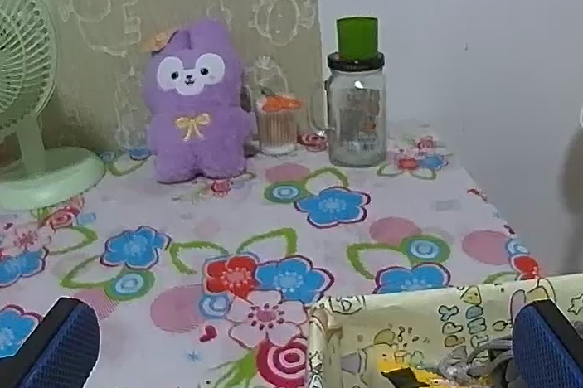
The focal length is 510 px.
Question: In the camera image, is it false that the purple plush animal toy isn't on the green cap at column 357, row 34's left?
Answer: yes

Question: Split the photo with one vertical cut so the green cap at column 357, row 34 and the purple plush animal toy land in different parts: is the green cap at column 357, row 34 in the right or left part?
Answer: right

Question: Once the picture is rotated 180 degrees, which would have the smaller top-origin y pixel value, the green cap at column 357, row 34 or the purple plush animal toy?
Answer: the purple plush animal toy

